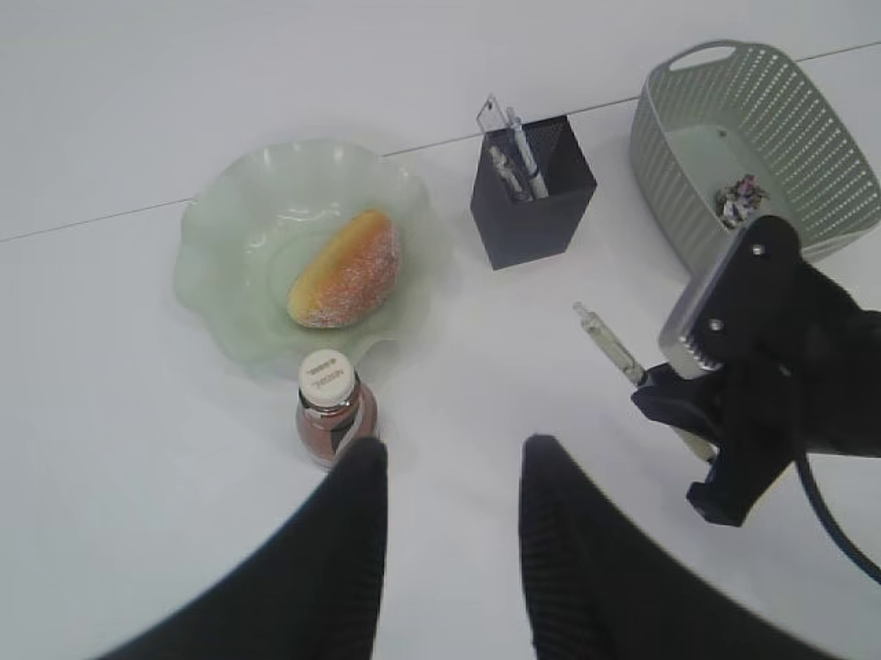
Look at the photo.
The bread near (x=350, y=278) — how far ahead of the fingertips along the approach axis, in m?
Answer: Something like 0.406 m.
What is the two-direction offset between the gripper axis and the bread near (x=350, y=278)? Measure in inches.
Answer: Go 3.1 in to the left and 3.8 in down.
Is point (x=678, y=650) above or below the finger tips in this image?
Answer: In the image, point (x=678, y=650) is below the finger tips.
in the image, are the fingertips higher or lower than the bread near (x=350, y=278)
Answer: In the image, the fingertips appear lower than the bread near (x=350, y=278).
